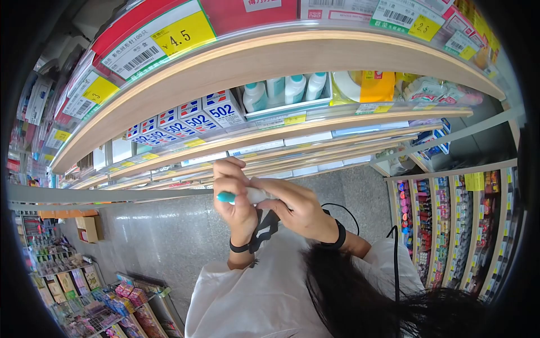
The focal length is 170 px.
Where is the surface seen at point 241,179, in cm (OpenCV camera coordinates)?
(-3.3, 1.6, 21.1)

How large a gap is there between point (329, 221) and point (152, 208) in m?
1.80

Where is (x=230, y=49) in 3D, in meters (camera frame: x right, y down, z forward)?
(-0.025, -0.078, 0.093)

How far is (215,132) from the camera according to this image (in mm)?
274

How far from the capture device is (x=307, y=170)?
1233mm

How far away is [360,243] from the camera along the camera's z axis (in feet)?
0.95

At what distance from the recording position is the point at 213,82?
0.12m

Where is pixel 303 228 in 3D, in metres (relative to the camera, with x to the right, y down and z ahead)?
(0.051, 0.088, 0.233)

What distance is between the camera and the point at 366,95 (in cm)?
25.1

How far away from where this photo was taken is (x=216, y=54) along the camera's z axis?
9.4 cm

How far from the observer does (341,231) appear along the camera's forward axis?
0.893ft

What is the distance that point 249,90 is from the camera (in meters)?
0.22

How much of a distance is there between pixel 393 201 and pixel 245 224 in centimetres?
150.3

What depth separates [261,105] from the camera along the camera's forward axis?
0.27 metres

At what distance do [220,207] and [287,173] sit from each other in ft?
3.36

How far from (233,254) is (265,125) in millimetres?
250

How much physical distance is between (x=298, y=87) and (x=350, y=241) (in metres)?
0.29
